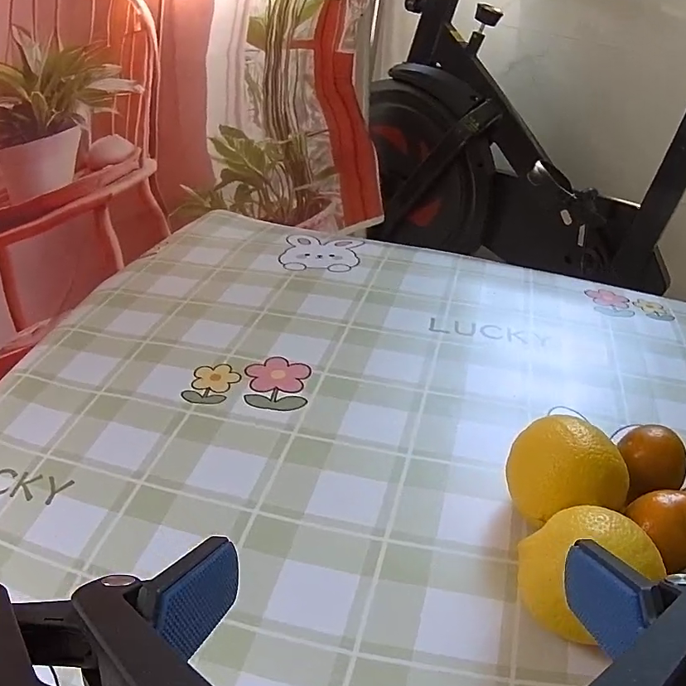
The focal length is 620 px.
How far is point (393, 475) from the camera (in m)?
0.321
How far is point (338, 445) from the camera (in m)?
0.337
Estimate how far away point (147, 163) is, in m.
0.861
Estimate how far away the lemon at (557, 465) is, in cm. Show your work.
Actual size ≈ 5.5 cm
Opposite edges: (505, 474), (622, 456)
Size in the image = sqrt((622 - 505)^2 + (474 - 456)^2) = 118 px
Distance from the camera = focal length * actual size / size in the image = 620 * 5.5 / 118 = 28.9 cm
